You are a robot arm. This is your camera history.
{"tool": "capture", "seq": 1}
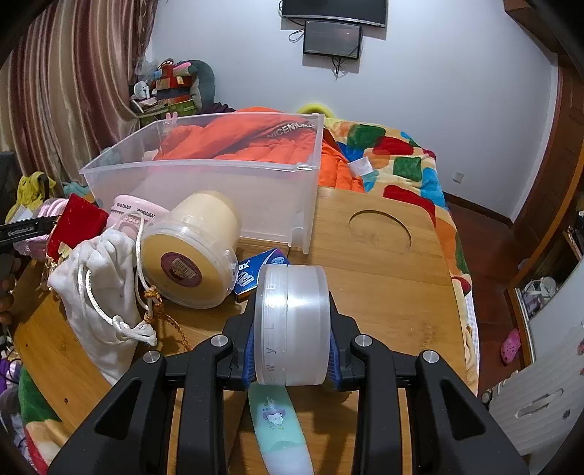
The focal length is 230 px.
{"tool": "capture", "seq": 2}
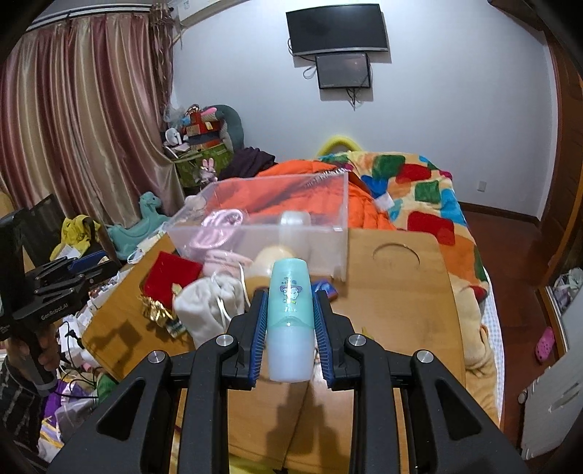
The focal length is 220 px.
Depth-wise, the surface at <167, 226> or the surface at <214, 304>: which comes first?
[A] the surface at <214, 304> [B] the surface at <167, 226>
A
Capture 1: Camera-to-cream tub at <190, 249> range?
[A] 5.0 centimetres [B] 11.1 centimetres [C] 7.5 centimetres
B
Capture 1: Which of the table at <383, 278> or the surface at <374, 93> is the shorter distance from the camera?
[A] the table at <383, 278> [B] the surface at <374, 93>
A
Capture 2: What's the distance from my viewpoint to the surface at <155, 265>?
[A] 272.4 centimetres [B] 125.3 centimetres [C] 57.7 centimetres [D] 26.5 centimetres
D
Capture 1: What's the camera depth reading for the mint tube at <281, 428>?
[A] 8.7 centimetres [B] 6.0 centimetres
A
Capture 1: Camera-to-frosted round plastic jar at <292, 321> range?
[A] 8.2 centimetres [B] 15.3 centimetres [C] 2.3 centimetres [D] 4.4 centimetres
A
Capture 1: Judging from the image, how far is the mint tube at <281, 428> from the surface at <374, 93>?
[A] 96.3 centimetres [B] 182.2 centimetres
B
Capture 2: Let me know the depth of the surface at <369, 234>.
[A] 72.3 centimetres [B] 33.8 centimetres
B
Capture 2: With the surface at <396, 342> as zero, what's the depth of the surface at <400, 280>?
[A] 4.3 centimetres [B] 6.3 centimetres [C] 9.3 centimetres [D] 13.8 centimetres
B
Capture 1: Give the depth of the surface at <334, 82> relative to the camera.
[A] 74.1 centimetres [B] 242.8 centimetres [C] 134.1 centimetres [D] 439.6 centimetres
C
